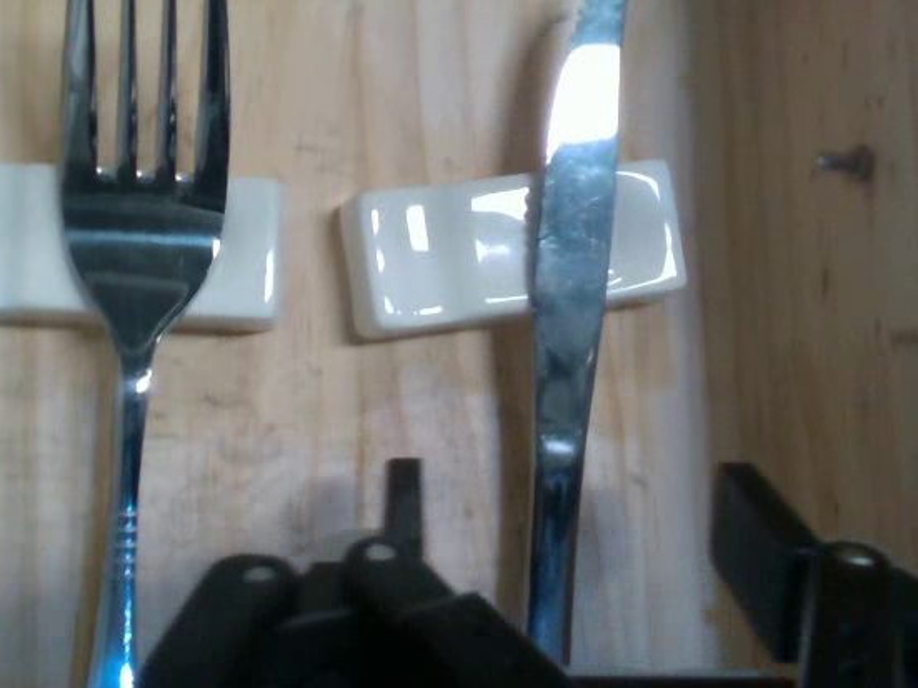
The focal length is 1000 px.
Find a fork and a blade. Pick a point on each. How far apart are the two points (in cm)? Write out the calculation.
Fork: pixel (142, 230), depth ~ 20.8 cm
Blade: pixel (572, 255), depth ~ 22.8 cm
Offset across the image ~ 9.2 cm
Depth offset = 22.8 - 20.8 = 2.0 cm
Distance = sqrt(offset across the image**2 + depth offset**2) = sqrt(9.2**2 + 2.0**2) = 9.4 cm
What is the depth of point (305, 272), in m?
0.235
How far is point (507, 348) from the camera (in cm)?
24.0
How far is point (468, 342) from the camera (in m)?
0.239
